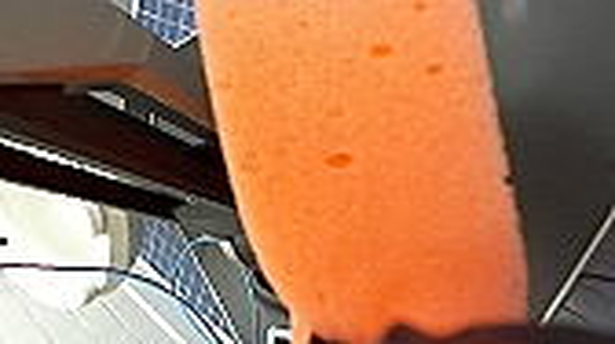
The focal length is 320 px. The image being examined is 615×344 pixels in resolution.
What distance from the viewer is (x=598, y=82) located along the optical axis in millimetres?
259

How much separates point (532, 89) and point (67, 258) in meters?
0.703

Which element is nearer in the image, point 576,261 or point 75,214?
point 576,261

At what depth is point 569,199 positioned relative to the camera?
27.5 centimetres

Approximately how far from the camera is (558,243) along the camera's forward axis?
0.280m

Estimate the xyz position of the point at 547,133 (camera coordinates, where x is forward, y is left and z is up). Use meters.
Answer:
(0.280, -0.219, 0.036)

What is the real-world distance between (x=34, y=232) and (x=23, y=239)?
26 mm

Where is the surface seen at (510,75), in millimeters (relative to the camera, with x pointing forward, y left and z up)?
(291, -194, 91)

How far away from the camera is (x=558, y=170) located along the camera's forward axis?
0.277 meters

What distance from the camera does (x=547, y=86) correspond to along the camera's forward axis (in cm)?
27.7

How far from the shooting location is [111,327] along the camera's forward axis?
3.182ft

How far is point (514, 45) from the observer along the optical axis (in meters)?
0.287

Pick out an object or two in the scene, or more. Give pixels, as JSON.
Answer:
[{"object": "orange-red sponge", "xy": [367, 166]}]

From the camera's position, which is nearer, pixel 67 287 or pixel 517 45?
pixel 517 45

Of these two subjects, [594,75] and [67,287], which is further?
[67,287]

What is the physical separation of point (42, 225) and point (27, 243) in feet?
0.156

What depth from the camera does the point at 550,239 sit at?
0.282 m

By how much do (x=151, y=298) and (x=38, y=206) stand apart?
0.637 metres
